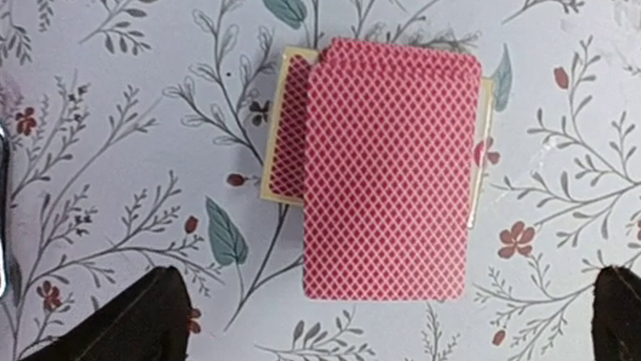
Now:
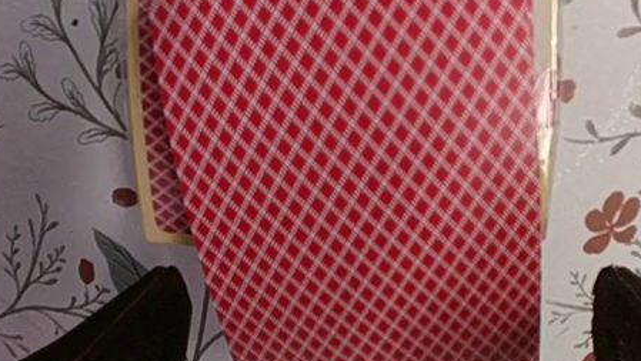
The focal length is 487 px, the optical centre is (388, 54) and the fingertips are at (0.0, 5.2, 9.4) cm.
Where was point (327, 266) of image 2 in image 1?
[366, 223]
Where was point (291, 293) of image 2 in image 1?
[345, 235]
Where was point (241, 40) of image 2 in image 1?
[350, 99]
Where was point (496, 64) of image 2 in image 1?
[460, 134]
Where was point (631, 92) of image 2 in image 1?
[532, 164]
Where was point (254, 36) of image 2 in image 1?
[356, 99]
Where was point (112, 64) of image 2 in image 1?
[247, 102]
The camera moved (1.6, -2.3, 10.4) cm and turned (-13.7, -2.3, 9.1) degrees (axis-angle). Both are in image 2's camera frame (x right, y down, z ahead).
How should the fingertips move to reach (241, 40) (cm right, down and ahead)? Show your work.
In image 1: (350, 99)
Lens distortion: small
Without the rotation = (350, 99) rotated by (13.7, 2.3, -9.1) degrees = (368, -14)
Disparity in x = 368 - 241 = 127 px
Pixels from centre = 368 - 388 = -20 px
Depth = (focal length · move right - pixels from centre · move ahead) / disparity = (487 · 1.6 - (-20) · 10.4) / 127 = (779.2 - (-208)) / 127 = 987.2 / 127 = 7.8 cm
Right of the camera = (x - centre x) · depth / focal length = (241 - 388) · 7.8 / 487 = -2.4 cm
Down from the camera = (y - centre y) · depth / focal length = (40 - 54) · 7.8 / 487 = -0.2 cm
From the fingertips = (right, down, depth) - fingertips = (-2.4, -0.2, 7.8) - (0.0, 5.2, 9.4) = (-2.4, -5.4, -1.6) cm
Between the fingers? no
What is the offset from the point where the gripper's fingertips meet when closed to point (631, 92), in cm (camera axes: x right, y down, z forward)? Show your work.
In image 1: (532, 164)
Lens distortion: too large to triangulate
Estimated depth ≈ 11.9 cm
Right of the camera ≈ 6.5 cm
Down from the camera ≈ 1.0 cm
From the fingertips = (right, down, depth) - fingertips = (6.5, 1.0, 11.9) - (0.0, 5.2, 9.4) = (6.5, -4.2, 2.5) cm
Between the fingers? no
